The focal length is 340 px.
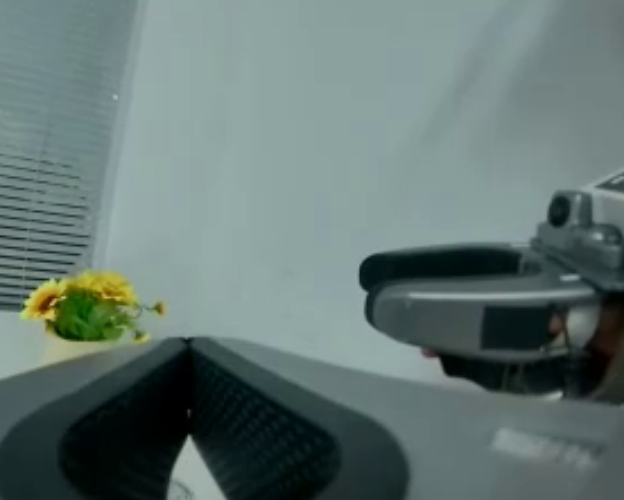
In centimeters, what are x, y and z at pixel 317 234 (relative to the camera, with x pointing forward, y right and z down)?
(65.2, 1.1, -2.8)

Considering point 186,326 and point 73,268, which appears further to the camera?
point 186,326

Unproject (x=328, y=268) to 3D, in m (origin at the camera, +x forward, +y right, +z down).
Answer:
(0.642, 0.030, 0.032)

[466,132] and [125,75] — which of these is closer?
[466,132]

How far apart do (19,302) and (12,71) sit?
530mm

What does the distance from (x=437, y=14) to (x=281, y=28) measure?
32.5 cm

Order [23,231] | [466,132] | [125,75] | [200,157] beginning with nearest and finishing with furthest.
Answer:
[466,132] < [23,231] < [125,75] < [200,157]

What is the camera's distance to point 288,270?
695 millimetres

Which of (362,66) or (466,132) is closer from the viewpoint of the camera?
(466,132)

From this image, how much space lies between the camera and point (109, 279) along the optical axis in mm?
523

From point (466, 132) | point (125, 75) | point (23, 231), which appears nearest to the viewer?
point (466, 132)

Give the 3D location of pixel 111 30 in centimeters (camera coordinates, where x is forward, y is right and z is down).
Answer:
(56.9, -42.6, -49.4)

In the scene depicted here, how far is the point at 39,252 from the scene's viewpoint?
23.48 inches

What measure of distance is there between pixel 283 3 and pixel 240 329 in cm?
72.9

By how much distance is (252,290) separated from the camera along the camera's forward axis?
0.75m

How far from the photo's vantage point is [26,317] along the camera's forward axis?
0.40 m

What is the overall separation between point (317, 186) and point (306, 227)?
0.259 ft

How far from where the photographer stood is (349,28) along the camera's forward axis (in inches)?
22.59

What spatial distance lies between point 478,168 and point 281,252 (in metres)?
0.38

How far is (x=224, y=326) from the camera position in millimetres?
796

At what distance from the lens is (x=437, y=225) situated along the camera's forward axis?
0.55 metres

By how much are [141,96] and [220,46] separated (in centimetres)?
24.0

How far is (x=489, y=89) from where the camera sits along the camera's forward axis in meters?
0.49
